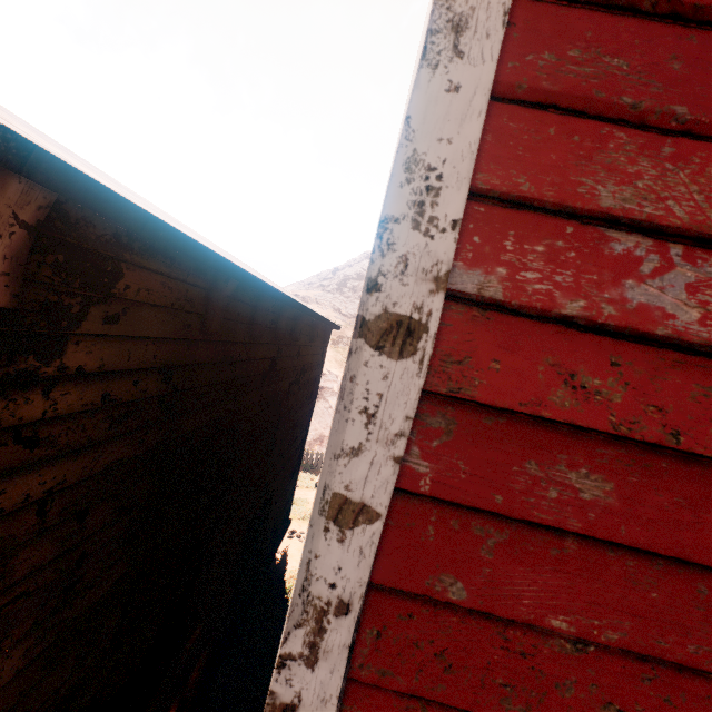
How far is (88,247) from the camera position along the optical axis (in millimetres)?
1731

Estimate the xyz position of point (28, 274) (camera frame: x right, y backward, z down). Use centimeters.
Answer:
(-135, -147, -34)

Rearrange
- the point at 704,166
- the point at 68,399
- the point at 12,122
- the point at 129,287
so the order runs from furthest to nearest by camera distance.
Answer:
the point at 129,287 > the point at 68,399 > the point at 12,122 > the point at 704,166

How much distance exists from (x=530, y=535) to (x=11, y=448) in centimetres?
207

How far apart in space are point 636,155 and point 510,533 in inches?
32.3

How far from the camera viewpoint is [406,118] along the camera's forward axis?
72 cm

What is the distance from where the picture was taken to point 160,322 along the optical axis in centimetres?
243

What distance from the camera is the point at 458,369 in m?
0.74

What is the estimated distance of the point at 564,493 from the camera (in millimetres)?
737

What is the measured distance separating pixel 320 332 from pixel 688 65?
8426 millimetres

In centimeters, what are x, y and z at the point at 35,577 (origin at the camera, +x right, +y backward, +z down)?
(-170, -188, 117)

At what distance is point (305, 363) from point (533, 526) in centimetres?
726

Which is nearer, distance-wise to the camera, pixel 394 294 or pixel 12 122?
pixel 394 294

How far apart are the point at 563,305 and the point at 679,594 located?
0.64 m

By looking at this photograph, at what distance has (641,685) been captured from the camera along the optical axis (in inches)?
29.2

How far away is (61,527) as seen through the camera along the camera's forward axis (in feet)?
6.52

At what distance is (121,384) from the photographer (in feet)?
7.19

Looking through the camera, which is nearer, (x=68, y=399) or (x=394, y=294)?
(x=394, y=294)

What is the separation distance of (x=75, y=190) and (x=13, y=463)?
48.5 inches

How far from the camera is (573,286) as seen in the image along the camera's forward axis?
727 mm

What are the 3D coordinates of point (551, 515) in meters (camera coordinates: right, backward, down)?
(0.40, -0.73, 0.33)

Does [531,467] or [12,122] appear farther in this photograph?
[12,122]

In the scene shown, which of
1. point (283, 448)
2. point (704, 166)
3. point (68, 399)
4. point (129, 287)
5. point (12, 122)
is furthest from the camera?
point (283, 448)
